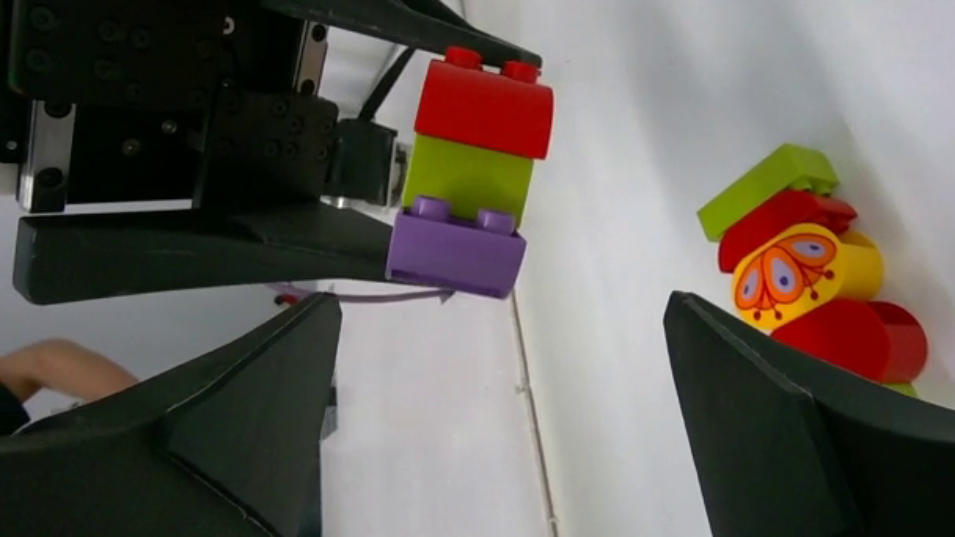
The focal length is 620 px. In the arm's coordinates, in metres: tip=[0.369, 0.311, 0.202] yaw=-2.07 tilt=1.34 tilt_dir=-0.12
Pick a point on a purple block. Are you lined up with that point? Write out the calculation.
Purple block: pixel (437, 250)
Going straight down, the gripper lands at: (903, 335)
Offset right in the image ~ -0.004 m
Offset up in the image ~ 0.012 m
Image right, in the arm's axes = (cos(yaw), sin(yaw)) = (cos(-2.07), sin(-2.07)) = (-0.479, -0.878)
Image up, in the arm's axes = (-sin(yaw), cos(yaw)) = (0.878, -0.479)
Move = offset right * image right + offset up * image up = -0.004 * (-0.479, -0.878) + 0.012 * (0.878, -0.479) = (0.012, -0.002) m
New position = tip + move = (0.369, 0.311) + (0.012, -0.002) = (0.381, 0.309) m
Length of the move = sqrt(0.012**2 + (-0.002)**2) = 0.012 m
Lined up (within 0.02 m)? 0.012 < 0.02, so yes
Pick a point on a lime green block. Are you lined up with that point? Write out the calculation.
Lime green block: pixel (794, 167)
Going straight down, the gripper lands at: (903, 335)
Offset right in the image ~ -0.032 m
Offset up in the image ~ 0.081 m
Image right, in the arm's axes = (cos(yaw), sin(yaw)) = (cos(-2.07), sin(-2.07)) = (-0.479, -0.878)
Image up, in the arm's axes = (-sin(yaw), cos(yaw)) = (0.878, -0.479)
Move = offset right * image right + offset up * image up = -0.032 * (-0.479, -0.878) + 0.081 * (0.878, -0.479) = (0.086, -0.011) m
New position = tip + move = (0.369, 0.311) + (0.086, -0.011) = (0.455, 0.300) m
Length of the move = sqrt(0.086**2 + (-0.011)**2) = 0.087 m
Lined up (within 0.02 m)? 0.087 >= 0.02, so no
